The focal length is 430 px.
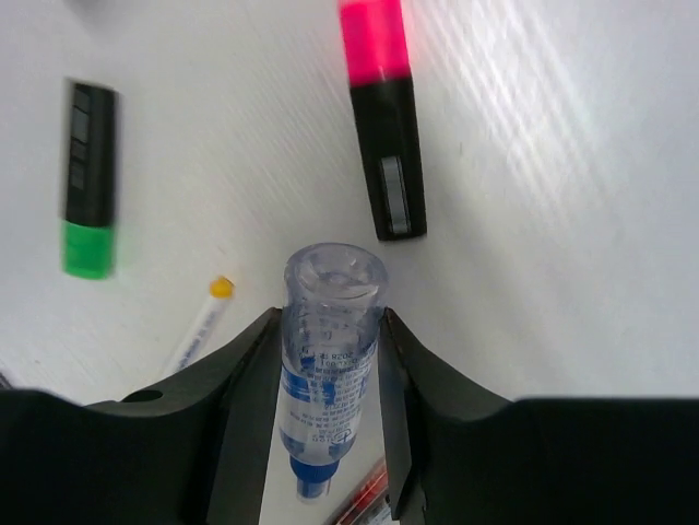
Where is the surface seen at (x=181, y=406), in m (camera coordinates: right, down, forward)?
(-0.025, 0.021, 0.064)

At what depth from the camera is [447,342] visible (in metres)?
0.23

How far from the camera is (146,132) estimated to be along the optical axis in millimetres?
224

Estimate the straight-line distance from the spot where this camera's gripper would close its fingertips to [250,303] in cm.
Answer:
10.6

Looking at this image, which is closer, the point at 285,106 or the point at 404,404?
the point at 404,404

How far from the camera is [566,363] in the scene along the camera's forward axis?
0.22 m

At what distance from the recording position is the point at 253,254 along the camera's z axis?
0.765 feet

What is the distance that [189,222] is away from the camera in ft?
0.77

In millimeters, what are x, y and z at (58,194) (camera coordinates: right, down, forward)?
(-171, -44, 248)

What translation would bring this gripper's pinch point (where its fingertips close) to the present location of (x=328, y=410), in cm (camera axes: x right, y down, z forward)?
(-0.1, 3.4, 0.2)

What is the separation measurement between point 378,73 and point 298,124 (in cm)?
4.8

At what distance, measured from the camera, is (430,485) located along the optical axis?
0.208ft

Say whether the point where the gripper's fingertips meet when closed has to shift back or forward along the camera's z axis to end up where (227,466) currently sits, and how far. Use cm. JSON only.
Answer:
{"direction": "back", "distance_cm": 7.2}

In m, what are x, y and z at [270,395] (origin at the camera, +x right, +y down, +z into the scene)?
(-0.022, 0.035, 0.118)

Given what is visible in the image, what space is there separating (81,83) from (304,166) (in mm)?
120

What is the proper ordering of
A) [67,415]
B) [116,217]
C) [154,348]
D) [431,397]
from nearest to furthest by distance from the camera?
[67,415] < [431,397] < [116,217] < [154,348]

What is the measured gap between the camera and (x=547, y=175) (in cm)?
19.1

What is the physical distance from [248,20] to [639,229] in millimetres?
203

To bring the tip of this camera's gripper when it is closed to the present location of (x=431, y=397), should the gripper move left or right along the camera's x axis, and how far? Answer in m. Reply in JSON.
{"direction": "right", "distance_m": 0.020}

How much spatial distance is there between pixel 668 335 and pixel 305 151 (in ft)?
0.64

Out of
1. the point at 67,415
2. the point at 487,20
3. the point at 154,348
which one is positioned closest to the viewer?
the point at 67,415

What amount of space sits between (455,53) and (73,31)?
7.54 inches

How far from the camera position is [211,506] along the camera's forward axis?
7.5cm

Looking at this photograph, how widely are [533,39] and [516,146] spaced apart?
43 millimetres

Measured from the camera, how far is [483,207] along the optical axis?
0.661 ft

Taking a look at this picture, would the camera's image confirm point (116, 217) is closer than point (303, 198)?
No

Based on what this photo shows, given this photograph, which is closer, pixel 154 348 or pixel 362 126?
pixel 362 126
